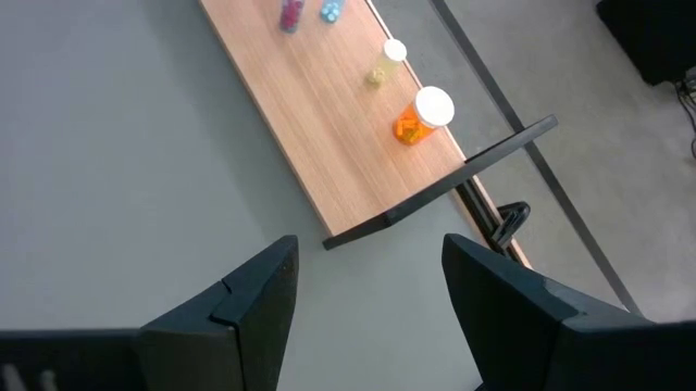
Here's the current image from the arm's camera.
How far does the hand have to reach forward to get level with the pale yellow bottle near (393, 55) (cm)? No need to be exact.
31 cm
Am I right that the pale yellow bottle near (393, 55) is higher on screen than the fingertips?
Yes
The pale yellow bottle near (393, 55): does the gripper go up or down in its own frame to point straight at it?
Up
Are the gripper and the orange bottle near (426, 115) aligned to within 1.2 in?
No
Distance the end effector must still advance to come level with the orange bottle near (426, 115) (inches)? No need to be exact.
11 in
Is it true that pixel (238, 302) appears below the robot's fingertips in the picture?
Yes
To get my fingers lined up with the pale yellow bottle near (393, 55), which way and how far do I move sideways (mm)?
Right: 41 mm
